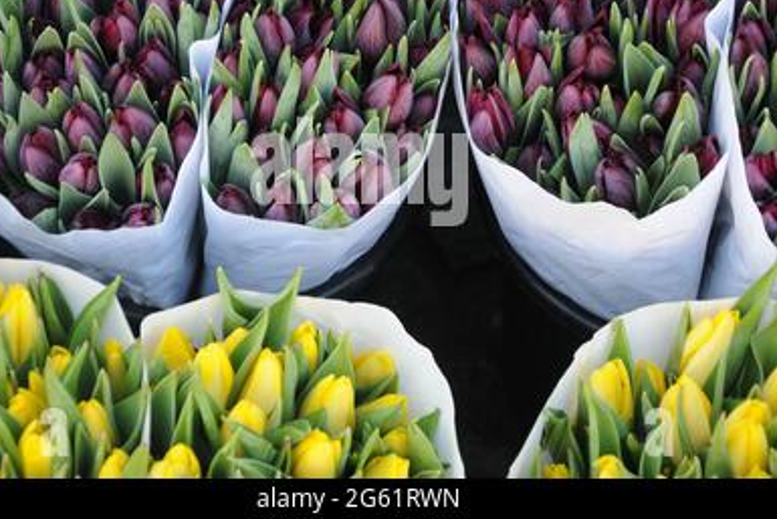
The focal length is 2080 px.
What depth would a depth sensor at the camera report for the bouquet of yellow tulips located at (277,400)? -> around 1.44 m
Along the viewing direction, how far away is the white paper wrapping located at (360,336)? -> around 1.53 m
How much distance lies between the purple tulip bud located at (380,27) and the yellow tulip bud located at (691,412), point to point? -> around 0.42 m
checking depth order, the yellow tulip bud located at (691,412) or the purple tulip bud located at (380,27) nearer the camera? -> the yellow tulip bud
Tell me the distance from the camera to the point at (594,267). -> around 1.62 m
